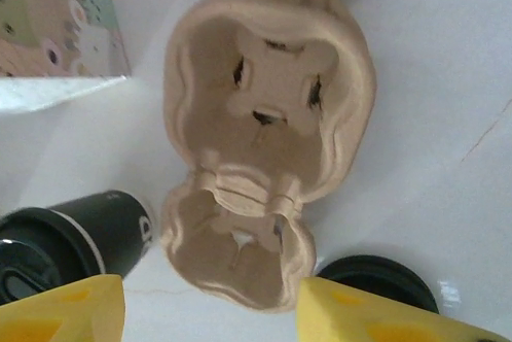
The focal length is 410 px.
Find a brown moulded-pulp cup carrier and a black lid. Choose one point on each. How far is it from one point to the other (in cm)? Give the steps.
Brown moulded-pulp cup carrier: at (269, 87), depth ≈ 25.5 cm
Black lid: at (376, 275), depth ≈ 26.1 cm
Offset in the image plane ≈ 14.0 cm
Depth offset = 26.1 − 25.5 = 0.6 cm
Straight-line distance = √(offset in the image plane² + depth offset²) = √(14.0² + 0.6²) = 14.0 cm
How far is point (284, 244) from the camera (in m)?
0.275
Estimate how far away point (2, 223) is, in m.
0.254
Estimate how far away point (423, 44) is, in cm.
25.2
